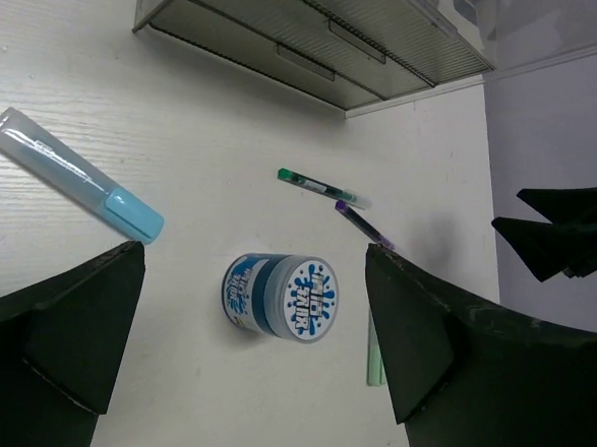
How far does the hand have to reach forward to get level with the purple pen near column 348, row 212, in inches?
Approx. 7.5 inches
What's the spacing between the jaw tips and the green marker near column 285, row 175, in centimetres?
Approx. 23.1 centimetres
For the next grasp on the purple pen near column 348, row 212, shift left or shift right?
Right
